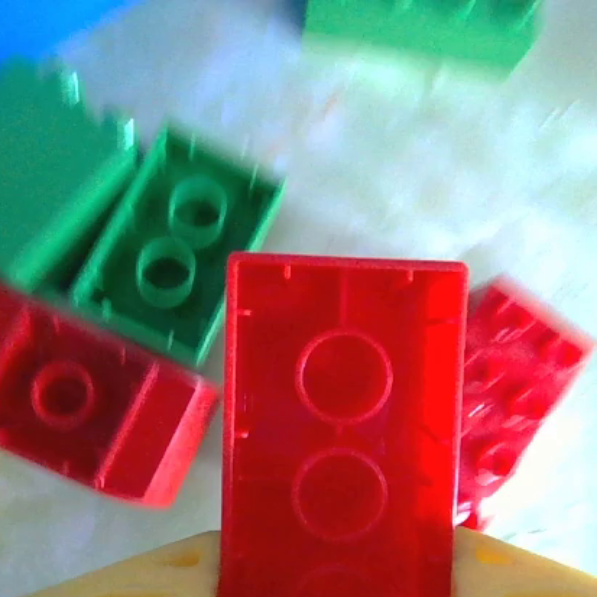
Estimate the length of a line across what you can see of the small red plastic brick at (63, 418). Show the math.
Real size: about 3.1 cm
Endpoints: (42, 466), (101, 333)
Apparent size = sqrt((101 - 42)^2 + (466 - 333)^2) = 145 px
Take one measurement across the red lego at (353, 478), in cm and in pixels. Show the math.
Real size: about 3.1 cm
Endpoints: (224, 473), (455, 483)
Apparent size = sqrt((455 - 224)^2 + (483 - 473)^2) = 231 px
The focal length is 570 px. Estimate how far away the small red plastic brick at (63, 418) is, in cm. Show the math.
Distance = focal length * real size / apparent size = 570 * 3.1 / 145 = 12.2 cm
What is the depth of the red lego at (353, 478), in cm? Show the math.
Distance = focal length * real size / apparent size = 570 * 3.1 / 231 = 7.6 cm
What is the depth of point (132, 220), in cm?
13.2
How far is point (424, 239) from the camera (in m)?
0.163
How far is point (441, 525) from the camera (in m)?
0.076
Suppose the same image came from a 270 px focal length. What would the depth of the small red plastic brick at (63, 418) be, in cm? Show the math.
Distance = focal length * real size / apparent size = 270 * 3.1 / 145 = 5.8 cm
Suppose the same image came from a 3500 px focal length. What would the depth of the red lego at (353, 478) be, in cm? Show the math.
Distance = focal length * real size / apparent size = 3500 * 3.1 / 231 = 47.0 cm
